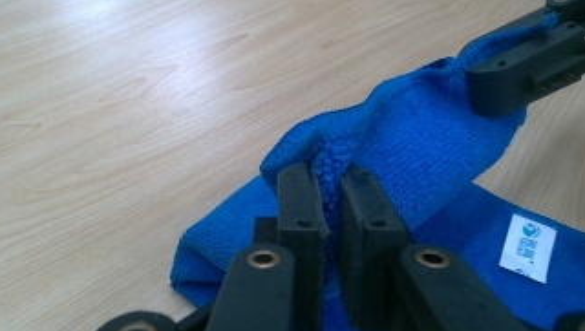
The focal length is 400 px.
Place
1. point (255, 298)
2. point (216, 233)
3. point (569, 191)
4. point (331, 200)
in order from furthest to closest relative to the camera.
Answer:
point (569, 191) → point (216, 233) → point (331, 200) → point (255, 298)

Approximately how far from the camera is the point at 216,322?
0.180 feet

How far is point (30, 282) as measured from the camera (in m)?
0.172

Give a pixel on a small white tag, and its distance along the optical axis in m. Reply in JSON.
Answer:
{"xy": [529, 247], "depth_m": 0.206}

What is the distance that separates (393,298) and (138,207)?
0.164m

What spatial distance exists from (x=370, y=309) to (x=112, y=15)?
0.341 meters

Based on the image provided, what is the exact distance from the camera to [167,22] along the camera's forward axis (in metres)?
0.333

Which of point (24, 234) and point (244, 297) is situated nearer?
point (244, 297)

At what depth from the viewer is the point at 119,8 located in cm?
34.0

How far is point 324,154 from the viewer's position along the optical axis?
106 mm

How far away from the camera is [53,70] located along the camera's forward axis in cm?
27.4

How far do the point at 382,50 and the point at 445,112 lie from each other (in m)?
0.212

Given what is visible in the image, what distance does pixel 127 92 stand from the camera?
0.872 feet

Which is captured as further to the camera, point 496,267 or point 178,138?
point 178,138

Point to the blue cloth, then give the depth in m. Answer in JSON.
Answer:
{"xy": [406, 147], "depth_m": 0.121}

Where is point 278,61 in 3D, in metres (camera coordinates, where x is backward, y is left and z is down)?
(-0.310, 0.011, -0.081)

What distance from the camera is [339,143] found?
0.356 ft

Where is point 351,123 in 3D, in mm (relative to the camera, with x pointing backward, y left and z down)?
(-116, -17, -12)

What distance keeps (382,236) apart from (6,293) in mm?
174
